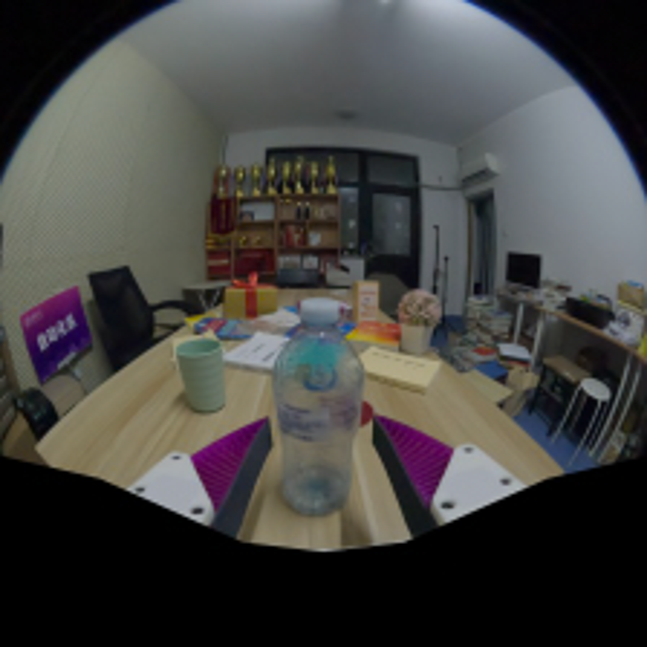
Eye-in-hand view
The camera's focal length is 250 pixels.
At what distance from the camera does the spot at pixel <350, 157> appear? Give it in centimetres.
308.1 cm
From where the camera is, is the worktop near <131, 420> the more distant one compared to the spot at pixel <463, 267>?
no
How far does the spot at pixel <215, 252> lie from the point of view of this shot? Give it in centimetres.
315.0 cm
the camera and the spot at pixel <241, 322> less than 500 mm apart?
no
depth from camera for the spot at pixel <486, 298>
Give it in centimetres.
218.0 cm
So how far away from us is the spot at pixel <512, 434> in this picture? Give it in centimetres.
29.3 cm
